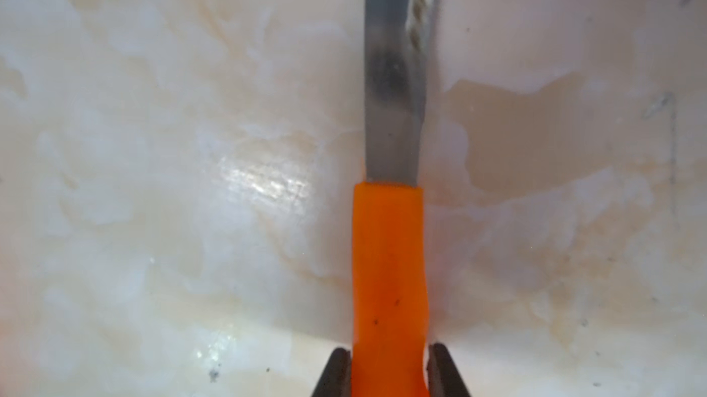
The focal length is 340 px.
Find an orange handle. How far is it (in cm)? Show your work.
Position in the image: (388, 388)
Edges: (354, 335), (425, 335)
Size in pixels = 425 − 354 = 71 px
Physical size ≈ 1.8 cm
Depth = focal length × physical size / size in pixels = 340 × 1.8 / 71 = 8.6 cm
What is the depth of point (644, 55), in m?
0.075
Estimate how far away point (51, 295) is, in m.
0.100
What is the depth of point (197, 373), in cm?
10.9
